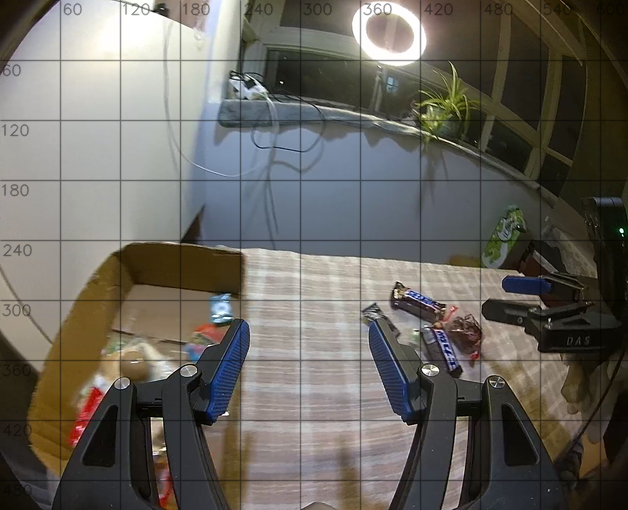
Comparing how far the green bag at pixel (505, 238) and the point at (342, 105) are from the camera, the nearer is the green bag at pixel (505, 238).
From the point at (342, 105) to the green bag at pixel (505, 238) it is 109.6 cm.
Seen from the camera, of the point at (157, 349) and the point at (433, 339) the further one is the point at (433, 339).
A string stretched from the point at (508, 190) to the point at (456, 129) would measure 38.9 cm.
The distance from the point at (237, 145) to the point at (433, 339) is 64.8 cm.
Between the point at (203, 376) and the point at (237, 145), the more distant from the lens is the point at (237, 145).
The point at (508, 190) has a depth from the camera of 69.9 cm.
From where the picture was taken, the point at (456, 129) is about 57.9 cm away.
